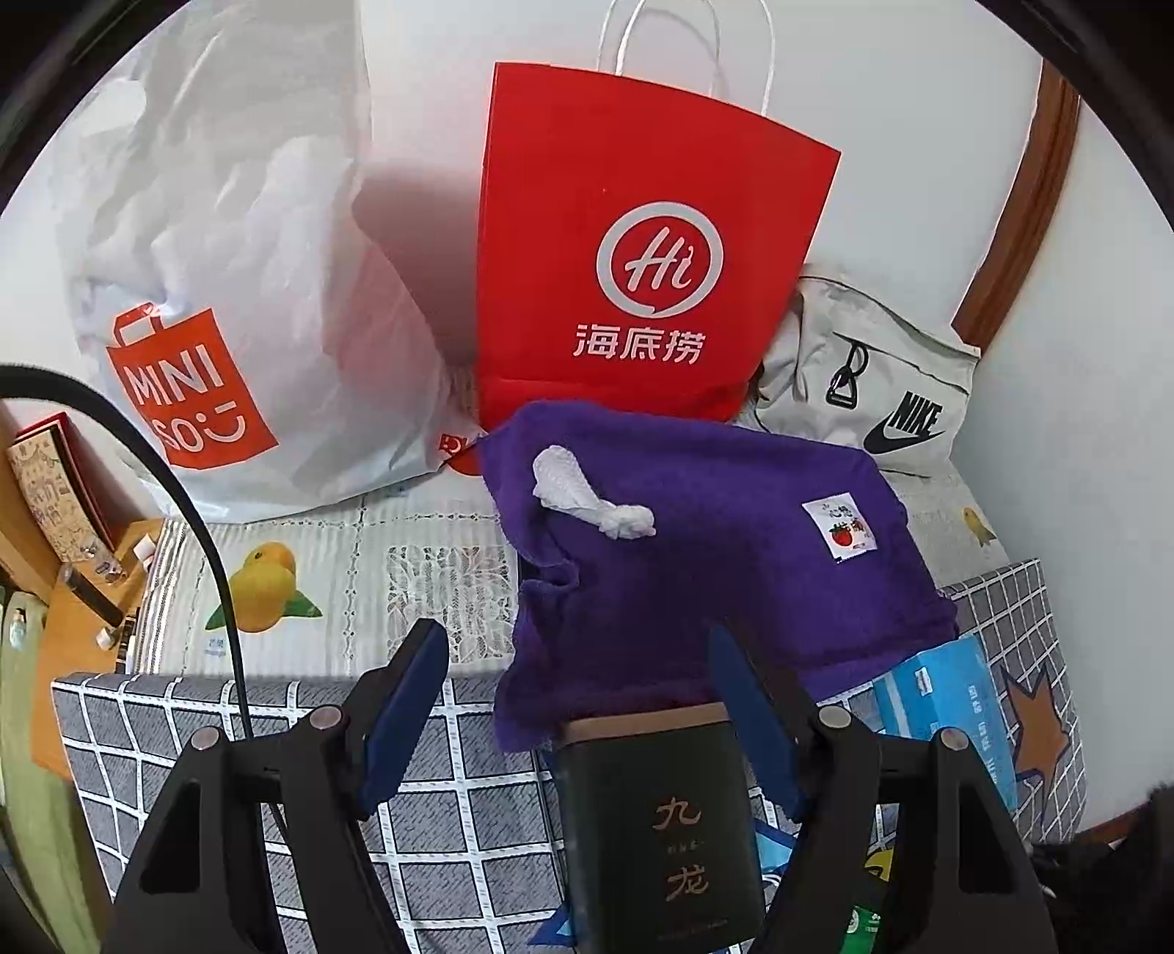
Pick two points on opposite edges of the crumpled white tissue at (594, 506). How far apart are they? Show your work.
Real size ≈ 8.3 cm
Edges: (533, 462), (638, 538)
Size in the image = √((638 - 533)² + (538 - 462)²) = 130 px
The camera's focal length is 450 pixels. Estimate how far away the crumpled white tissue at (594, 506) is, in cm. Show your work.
Depth = focal length · real size / size in the image = 450 · 8.3 / 130 = 28.7 cm
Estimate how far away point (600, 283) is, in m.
0.26
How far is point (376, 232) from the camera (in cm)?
28.7
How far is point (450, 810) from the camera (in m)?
0.18
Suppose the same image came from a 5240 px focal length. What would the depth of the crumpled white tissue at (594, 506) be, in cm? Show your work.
Depth = focal length · real size / size in the image = 5240 · 8.3 / 130 = 334.6 cm
